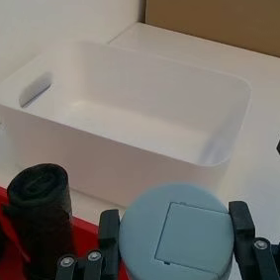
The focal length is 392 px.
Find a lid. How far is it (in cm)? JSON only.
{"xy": [172, 243], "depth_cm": 16.6}
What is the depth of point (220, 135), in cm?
58.5
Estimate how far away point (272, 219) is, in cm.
48.7
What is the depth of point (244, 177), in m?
0.54
